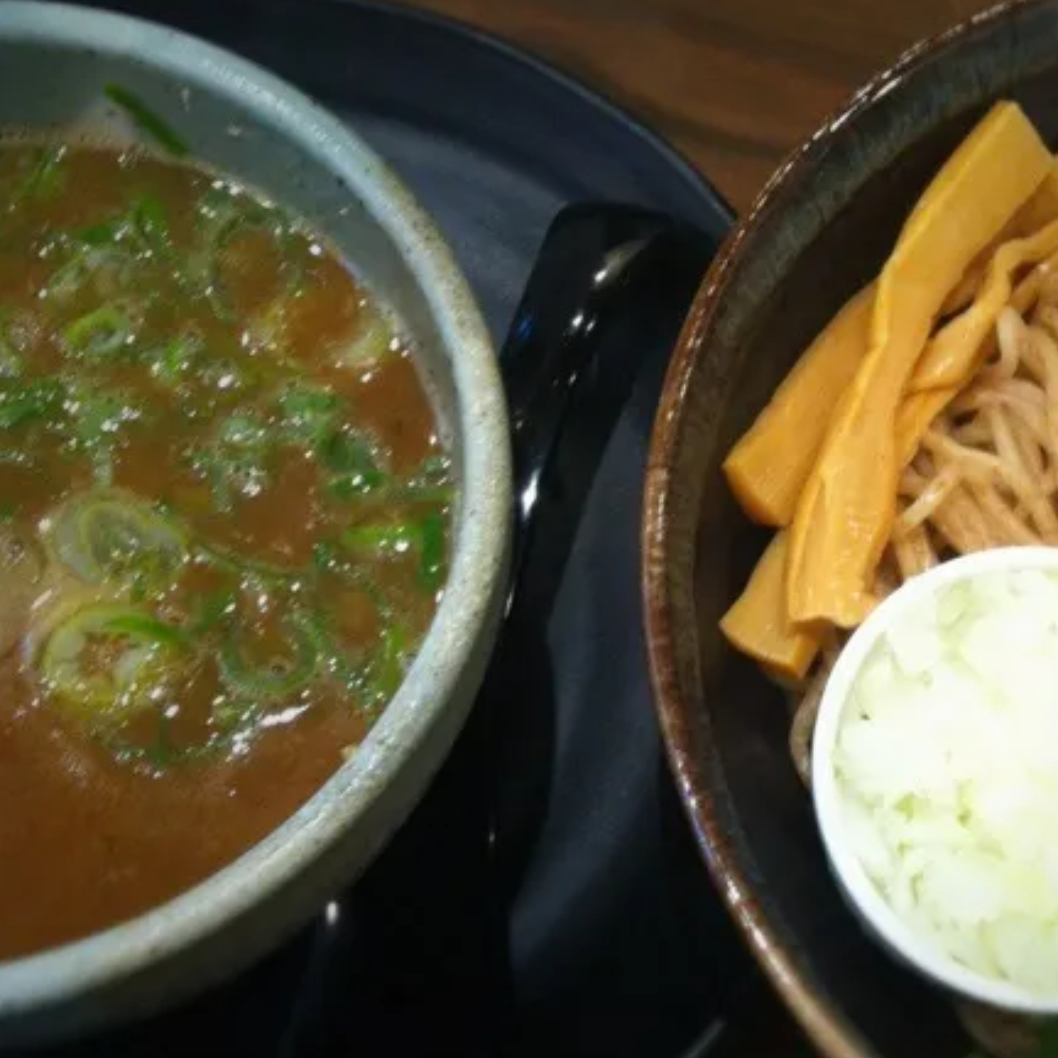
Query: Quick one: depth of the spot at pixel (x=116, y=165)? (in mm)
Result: 298
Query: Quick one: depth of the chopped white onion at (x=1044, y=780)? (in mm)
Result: 297
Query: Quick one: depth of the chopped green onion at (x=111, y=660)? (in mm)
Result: 272
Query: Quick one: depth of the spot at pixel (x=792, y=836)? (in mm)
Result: 303
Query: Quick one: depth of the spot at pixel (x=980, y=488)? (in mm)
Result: 322
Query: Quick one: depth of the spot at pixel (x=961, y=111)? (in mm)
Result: 320
